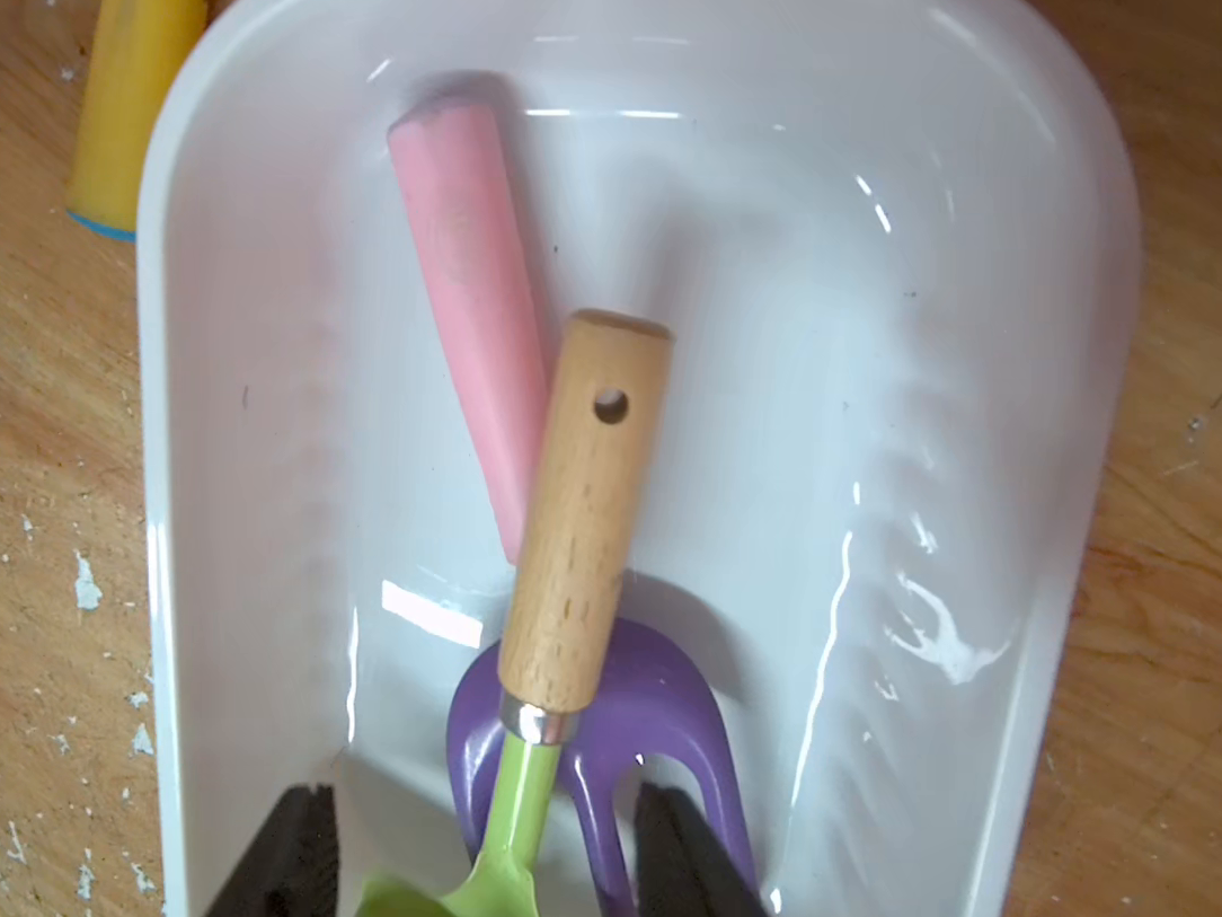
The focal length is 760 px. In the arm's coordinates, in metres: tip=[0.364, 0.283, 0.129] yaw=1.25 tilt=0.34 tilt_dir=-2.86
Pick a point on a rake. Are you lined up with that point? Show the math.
Rake: at (584, 505)
Where the gripper would land: (570, 614)
Gap right in the image ~ 0.001 m
Gap up in the image ~ 0.022 m
Image right, in the arm's axes = (cos(yaw), sin(yaw)) = (cos(1.25), sin(1.25)) = (0.315, 0.949)
Image up, in the arm's axes = (-sin(yaw), cos(yaw)) = (-0.949, 0.315)
Move = gap right * image right + gap up * image up = 0.001 * (0.315, 0.949) + 0.022 * (-0.949, 0.315) = (-0.021, 0.008) m
Target = tip + move = (0.364, 0.283) + (-0.021, 0.008) = (0.343, 0.291) m
Distance to move = sqrt((-0.021)**2 + 0.008**2) = 0.022 m
Lined up (within 0.02 m)? 0.022 >= 0.02, so no
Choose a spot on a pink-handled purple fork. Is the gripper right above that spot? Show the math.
Pink-handled purple fork: at (472, 296)
Where the gripper would land: (570, 614)
Gap right in the image ~ -0.026 m
Gap up in the image ~ 0.060 m
Image right, in the arm's axes = (cos(yaw), sin(yaw)) = (cos(1.25), sin(1.25)) = (0.315, 0.949)
Image up, in the arm's axes = (-sin(yaw), cos(yaw)) = (-0.949, 0.315)
Move = gap right * image right + gap up * image up = -0.026 * (0.315, 0.949) + 0.060 * (-0.949, 0.315) = (-0.065, -0.006) m
Target = tip + move = (0.364, 0.283) + (-0.065, -0.006) = (0.299, 0.277) m
Distance to move = sqrt((-0.065)**2 + (-0.006)**2) = 0.065 m
Lined up (within 0.02 m)? 0.065 >= 0.02, so no
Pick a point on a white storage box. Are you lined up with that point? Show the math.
White storage box: at (193, 332)
Where the gripper would land: (570, 614)
Gap right in the image ~ -0.080 m
Gap up in the image ~ 0.053 m
Image right, in the arm's axes = (cos(yaw), sin(yaw)) = (cos(1.25), sin(1.25)) = (0.315, 0.949)
Image up, in the arm's axes = (-sin(yaw), cos(yaw)) = (-0.949, 0.315)
Move = gap right * image right + gap up * image up = -0.080 * (0.315, 0.949) + 0.053 * (-0.949, 0.315) = (-0.075, -0.059) m
Target = tip + move = (0.364, 0.283) + (-0.075, -0.059) = (0.289, 0.224) m
Distance to move = sqrt((-0.075)**2 + (-0.059)**2) = 0.095 m
Lined up (within 0.02 m)? 0.095 >= 0.02, so no
